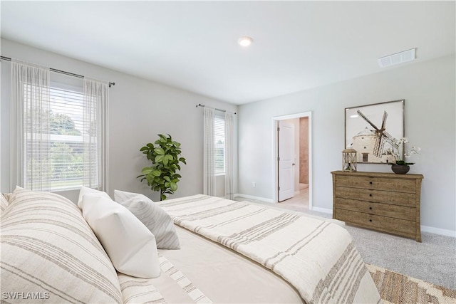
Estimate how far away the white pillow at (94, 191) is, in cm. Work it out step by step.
Edge pixels: (77, 205), (108, 195)
True size: about 21.8 cm
Size in pixels = sqrt((108 - 77)^2 + (205 - 195)^2) = 33 px
Focal length: about 200 px
Depth = focal length * true size / size in pixels = 200 * 21.8 / 33 = 132.1 cm
